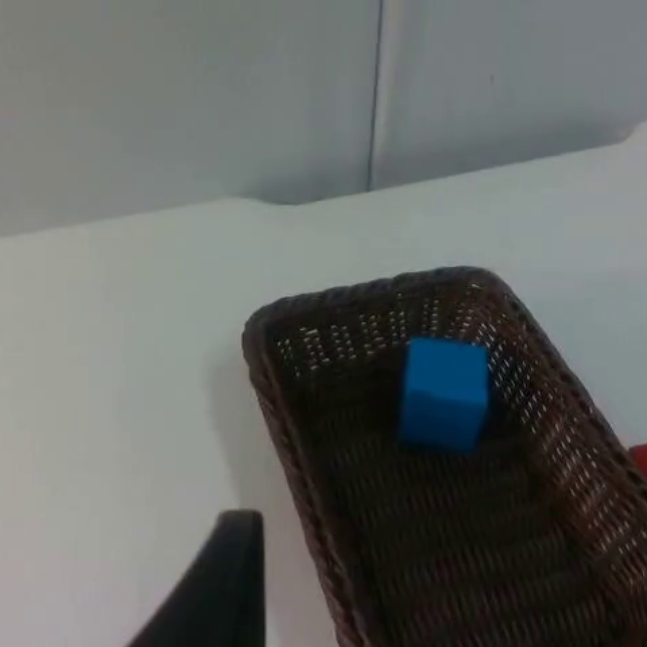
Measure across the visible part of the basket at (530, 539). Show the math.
True span ≈ 19.3 cm
Edges: (304, 535), (613, 432)
Span in pixels = √((613 - 304)² + (535 - 432)²) = 326 px
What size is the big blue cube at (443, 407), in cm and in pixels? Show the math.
True span ≈ 6.8 cm
Edges: (439, 446), (451, 341)
Span in pixels = √((451 - 439)² + (446 - 341)²) = 106 px
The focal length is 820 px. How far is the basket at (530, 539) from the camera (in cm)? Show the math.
Distance = focal length × true span / span in pixels = 820 × 19.3 / 326 = 48.5 cm
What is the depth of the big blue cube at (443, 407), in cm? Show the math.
Distance = focal length × true span / span in pixels = 820 × 6.8 / 106 = 52.6 cm
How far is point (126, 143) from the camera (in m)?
0.692
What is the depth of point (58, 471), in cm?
55.0
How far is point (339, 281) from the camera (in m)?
0.680
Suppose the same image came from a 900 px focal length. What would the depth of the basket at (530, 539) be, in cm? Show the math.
Distance = focal length × true span / span in pixels = 900 × 19.3 / 326 = 53.3 cm
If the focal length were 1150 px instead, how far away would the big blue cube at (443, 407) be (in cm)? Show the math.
Distance = focal length × true span / span in pixels = 1150 × 6.8 / 106 = 73.8 cm
